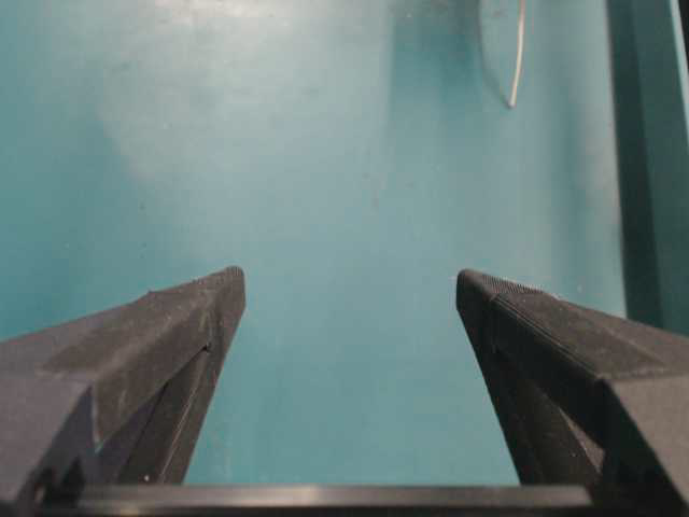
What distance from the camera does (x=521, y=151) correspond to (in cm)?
29.5

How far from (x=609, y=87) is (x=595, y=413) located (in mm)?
252

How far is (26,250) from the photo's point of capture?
26.8 centimetres

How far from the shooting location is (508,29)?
32.5cm

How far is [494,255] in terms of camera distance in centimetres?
27.3

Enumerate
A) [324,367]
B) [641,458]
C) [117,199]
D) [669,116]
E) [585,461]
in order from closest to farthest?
[641,458] → [585,461] → [324,367] → [117,199] → [669,116]

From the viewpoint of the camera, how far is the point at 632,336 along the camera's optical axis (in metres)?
0.109

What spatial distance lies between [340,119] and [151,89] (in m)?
0.085

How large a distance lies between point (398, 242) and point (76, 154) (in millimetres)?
140

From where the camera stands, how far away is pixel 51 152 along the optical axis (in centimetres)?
28.8

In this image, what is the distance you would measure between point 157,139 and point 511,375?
203 millimetres

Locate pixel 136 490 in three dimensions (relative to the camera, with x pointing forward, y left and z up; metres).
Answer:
(0.089, 0.026, -0.031)

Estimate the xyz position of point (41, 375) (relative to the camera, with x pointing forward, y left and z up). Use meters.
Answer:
(0.091, 0.039, -0.016)

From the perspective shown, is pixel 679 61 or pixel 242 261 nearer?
pixel 242 261

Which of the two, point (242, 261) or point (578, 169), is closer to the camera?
point (242, 261)

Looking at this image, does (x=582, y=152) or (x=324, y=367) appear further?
(x=582, y=152)

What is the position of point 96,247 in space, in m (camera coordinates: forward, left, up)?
(0.269, 0.093, 0.003)

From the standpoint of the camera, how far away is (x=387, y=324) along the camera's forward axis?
25.9 cm

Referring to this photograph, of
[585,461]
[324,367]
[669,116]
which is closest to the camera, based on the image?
[585,461]

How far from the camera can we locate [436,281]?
26.7 centimetres

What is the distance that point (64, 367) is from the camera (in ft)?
0.304

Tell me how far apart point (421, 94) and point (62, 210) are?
161mm

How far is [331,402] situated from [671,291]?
0.141 metres
